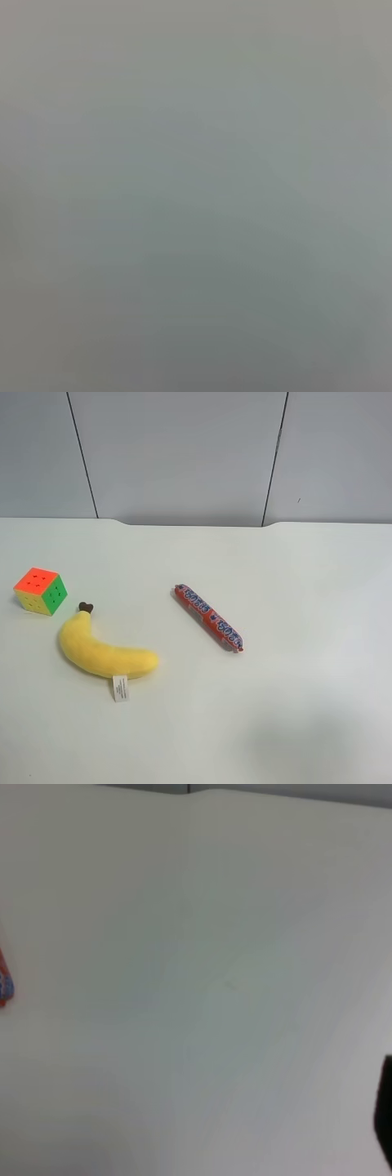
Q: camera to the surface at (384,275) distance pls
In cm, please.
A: It's 37.1 centimetres away.
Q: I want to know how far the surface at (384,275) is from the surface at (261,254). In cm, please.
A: Around 5.8 centimetres, point to point.
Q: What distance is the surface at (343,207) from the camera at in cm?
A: 37.6 centimetres, roughly.
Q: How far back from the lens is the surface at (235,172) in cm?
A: That's 38.2 centimetres.
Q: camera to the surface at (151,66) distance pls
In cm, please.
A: Around 39.2 centimetres.
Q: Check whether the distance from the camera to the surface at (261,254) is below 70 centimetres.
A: Yes
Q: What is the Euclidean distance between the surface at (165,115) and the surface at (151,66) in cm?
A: It comes to 2.5 centimetres.
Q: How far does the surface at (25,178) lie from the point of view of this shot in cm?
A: 39.0 centimetres.
